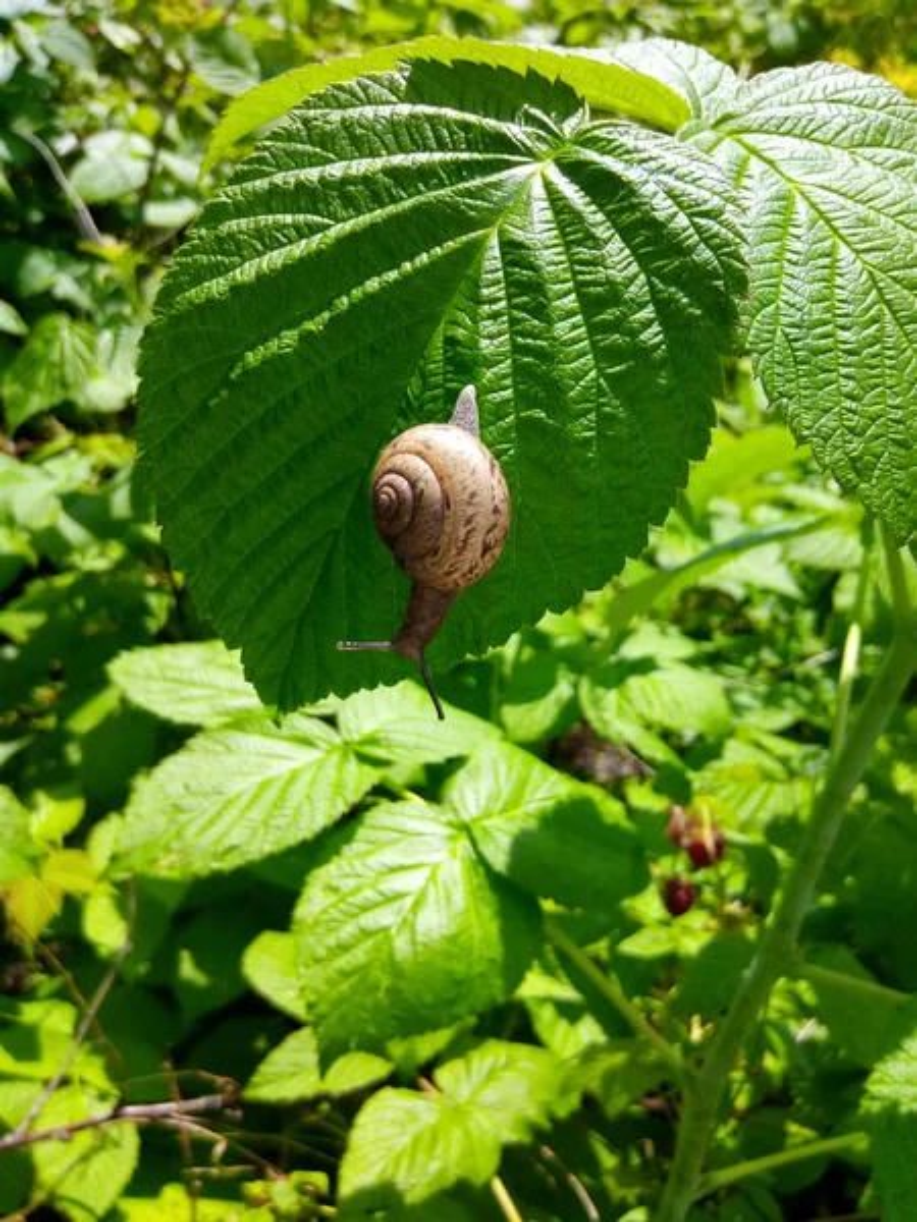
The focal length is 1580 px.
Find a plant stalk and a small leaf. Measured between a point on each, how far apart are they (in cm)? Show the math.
Plant stalk: pixel (781, 1159), depth ≈ 26.5 cm
Small leaf: pixel (441, 47), depth ≈ 21.2 cm
Difference in the image plane ≈ 17.7 cm
Depth difference = 26.5 - 21.2 = 5.3 cm
Straight-line distance = sqrt(difference in the image plane^2 + depth difference^2) = sqrt(17.7^2 + 5.3^2) = 18.5 cm
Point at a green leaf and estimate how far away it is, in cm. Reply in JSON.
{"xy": [410, 320], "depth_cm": 20.0}
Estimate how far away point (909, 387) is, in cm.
19.6
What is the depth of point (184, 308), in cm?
19.8
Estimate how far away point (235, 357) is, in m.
0.198
